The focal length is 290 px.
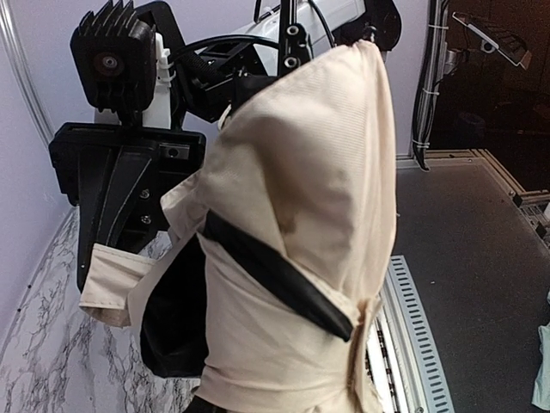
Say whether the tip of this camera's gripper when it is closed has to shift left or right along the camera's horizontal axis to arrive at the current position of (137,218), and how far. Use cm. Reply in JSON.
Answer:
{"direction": "left", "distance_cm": 8.9}

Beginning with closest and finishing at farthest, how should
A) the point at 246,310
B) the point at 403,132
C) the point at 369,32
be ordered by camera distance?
1. the point at 246,310
2. the point at 369,32
3. the point at 403,132

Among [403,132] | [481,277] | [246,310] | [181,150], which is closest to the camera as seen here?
[246,310]

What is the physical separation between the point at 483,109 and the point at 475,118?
9.3cm

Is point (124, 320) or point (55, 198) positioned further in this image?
point (55, 198)

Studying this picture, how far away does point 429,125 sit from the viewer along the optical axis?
25.32 inches

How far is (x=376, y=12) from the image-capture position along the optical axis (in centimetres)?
30.1

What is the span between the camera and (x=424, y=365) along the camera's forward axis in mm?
349

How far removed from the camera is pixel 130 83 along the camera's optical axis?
11.2 centimetres

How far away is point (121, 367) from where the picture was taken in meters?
0.38

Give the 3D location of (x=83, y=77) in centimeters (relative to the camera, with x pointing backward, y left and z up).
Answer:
(-10.3, 9.1, 6.3)

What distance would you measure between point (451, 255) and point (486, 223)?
5.87 inches

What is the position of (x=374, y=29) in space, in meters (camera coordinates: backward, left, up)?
(-0.320, -0.125, 0.242)

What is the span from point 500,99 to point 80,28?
241.6 cm

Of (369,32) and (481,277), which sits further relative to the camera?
(481,277)

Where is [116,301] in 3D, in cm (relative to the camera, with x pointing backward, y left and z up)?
(-10.9, 7.2, -3.9)

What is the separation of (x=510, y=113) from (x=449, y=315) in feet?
7.07

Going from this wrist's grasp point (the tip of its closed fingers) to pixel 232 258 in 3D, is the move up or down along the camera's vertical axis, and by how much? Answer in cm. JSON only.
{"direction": "up", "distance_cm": 4.4}

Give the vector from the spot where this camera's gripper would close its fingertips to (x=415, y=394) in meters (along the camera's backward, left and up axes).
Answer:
(-0.227, -0.187, -0.200)

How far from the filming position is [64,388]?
1.114 feet

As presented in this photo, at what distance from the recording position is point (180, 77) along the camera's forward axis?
0.22m

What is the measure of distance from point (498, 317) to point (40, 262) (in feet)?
3.29

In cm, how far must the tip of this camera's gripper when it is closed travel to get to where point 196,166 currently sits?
12.8

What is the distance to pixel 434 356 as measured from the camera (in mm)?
355

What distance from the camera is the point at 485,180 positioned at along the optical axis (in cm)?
63.8

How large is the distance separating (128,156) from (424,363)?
0.44 metres

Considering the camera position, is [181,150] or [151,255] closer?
[181,150]
